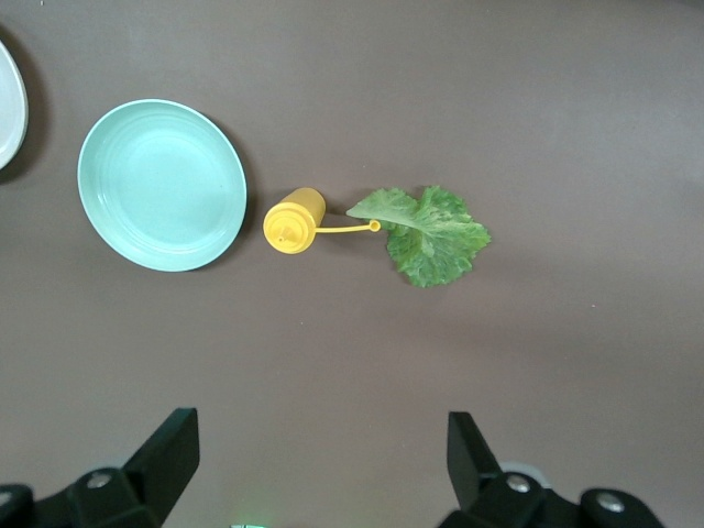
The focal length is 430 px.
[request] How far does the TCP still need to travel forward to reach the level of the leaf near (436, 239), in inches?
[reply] approx. 13.9 inches
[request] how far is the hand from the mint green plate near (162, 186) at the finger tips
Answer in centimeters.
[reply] approx. 44.2 centimeters
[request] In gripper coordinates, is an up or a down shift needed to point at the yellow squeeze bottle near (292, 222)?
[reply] up
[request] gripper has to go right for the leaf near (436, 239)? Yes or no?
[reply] yes
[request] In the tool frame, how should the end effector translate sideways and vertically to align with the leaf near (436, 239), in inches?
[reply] 4.4 inches right, 2.0 inches up
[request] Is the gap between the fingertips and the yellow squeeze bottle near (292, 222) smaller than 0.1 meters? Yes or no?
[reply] no
